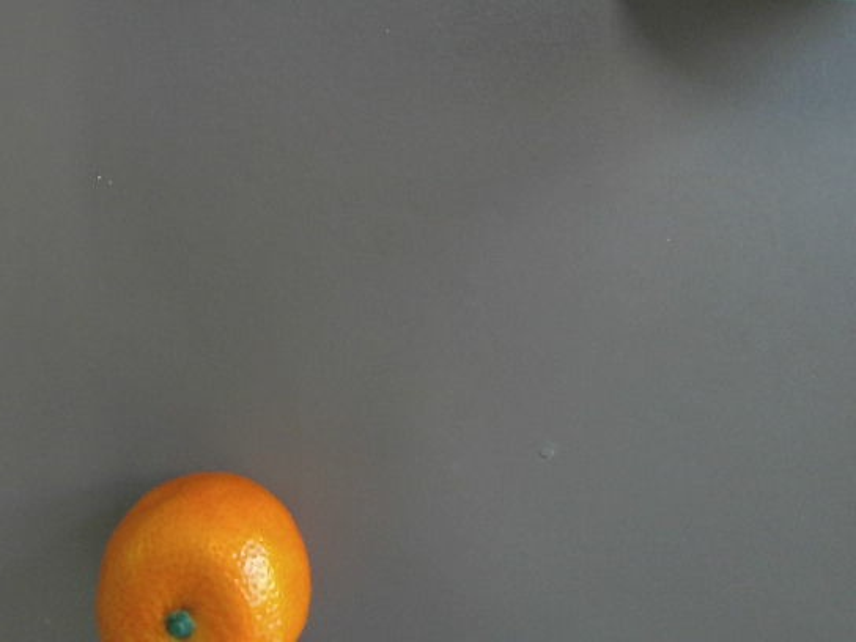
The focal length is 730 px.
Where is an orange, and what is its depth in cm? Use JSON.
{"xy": [206, 564], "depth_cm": 23.2}
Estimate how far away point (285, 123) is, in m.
0.286
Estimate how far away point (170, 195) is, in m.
0.288
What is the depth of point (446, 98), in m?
0.282
